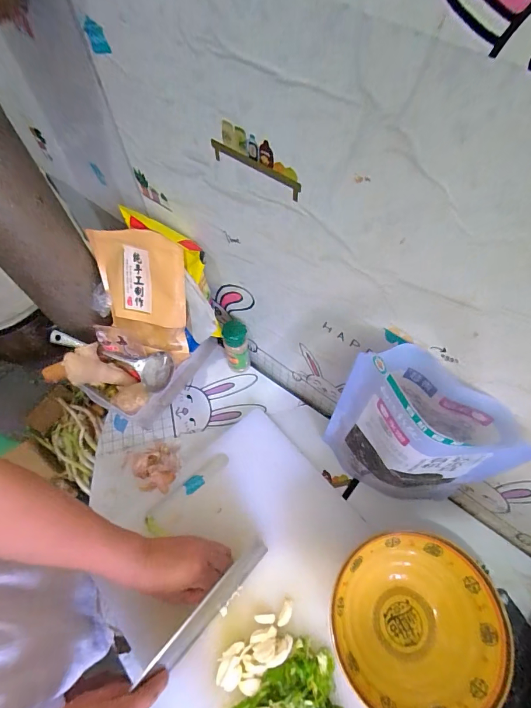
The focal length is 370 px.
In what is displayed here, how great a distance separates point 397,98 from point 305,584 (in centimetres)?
50.8

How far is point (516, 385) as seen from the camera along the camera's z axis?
296 millimetres

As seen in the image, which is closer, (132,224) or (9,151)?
(9,151)

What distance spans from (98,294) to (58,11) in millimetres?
296

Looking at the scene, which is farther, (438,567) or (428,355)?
(438,567)

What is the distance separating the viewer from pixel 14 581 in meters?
0.37

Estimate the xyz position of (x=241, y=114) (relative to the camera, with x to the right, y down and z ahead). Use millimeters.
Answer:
(-19, -192, 310)

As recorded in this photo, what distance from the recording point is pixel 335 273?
360 millimetres

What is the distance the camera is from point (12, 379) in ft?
3.67

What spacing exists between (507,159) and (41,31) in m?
0.48

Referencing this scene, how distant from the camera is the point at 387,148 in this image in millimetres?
237

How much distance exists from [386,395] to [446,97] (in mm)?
228

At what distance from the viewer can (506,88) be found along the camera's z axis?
183 millimetres

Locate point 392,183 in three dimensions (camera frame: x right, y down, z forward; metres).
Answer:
(0.086, -0.113, 0.251)

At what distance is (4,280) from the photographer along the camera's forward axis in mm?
967

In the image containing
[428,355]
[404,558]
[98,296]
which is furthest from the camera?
[98,296]

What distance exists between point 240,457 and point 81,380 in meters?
0.26

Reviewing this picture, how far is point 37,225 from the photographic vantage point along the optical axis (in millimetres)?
453

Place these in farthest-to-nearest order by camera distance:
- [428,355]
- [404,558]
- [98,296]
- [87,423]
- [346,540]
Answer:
[87,423], [98,296], [346,540], [404,558], [428,355]

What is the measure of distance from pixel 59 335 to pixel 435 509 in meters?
0.63

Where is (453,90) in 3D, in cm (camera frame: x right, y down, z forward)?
(9.8, -13.6, 19.7)

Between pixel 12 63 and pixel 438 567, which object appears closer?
pixel 438 567

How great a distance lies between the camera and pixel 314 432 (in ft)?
1.91
